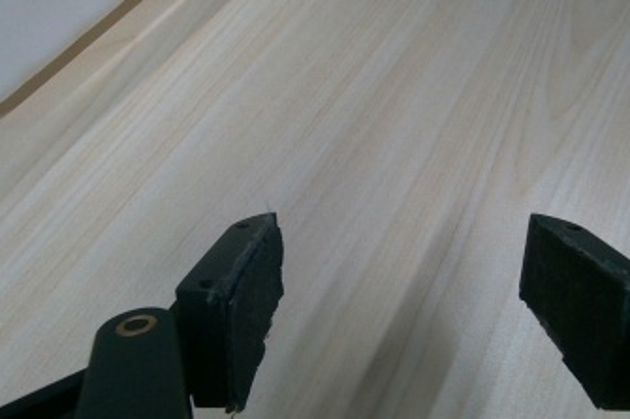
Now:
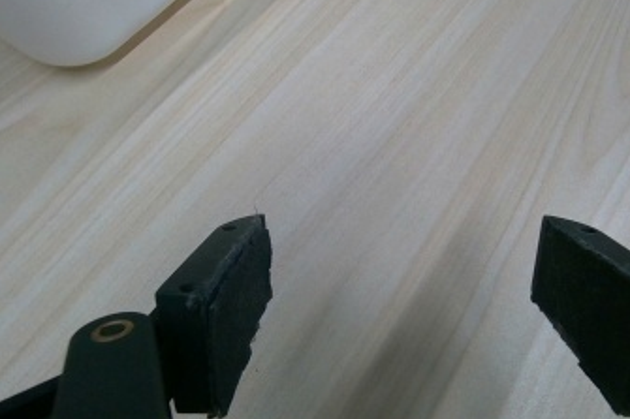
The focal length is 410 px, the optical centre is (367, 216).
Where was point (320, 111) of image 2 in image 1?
[241, 152]
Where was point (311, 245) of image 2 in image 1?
hidden
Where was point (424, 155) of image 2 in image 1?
[352, 192]
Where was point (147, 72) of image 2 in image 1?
[49, 119]
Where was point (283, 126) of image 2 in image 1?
[201, 171]
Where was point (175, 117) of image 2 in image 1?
[82, 168]
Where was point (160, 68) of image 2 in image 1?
[64, 114]
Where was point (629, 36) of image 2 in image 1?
[556, 55]
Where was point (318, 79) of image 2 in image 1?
[239, 117]
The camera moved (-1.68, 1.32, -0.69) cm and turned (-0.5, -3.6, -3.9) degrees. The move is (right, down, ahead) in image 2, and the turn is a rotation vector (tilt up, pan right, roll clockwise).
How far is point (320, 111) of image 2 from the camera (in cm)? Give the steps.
Match in image 1: (241, 152)
Lens distortion: small
Corrected for the turn = (241, 152) rotated by (0.5, 3.6, 3.9) degrees = (273, 142)
Disparity in x = 273 - 320 = -47 px
Pixels from centre = 273 - 367 = -94 px
Depth = (focal length · move right - pixels from centre · move ahead) / disparity = (410 · (-1.68) - (-94) · (-0.69)) / (-47) = (-688.8 - 64.86) / (-47) = -753.66 / (-47) = 16.0 cm
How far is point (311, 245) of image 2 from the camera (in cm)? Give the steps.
Match in image 1: hidden, so can't triangulate
Depth by eye ≈ 14.0 cm
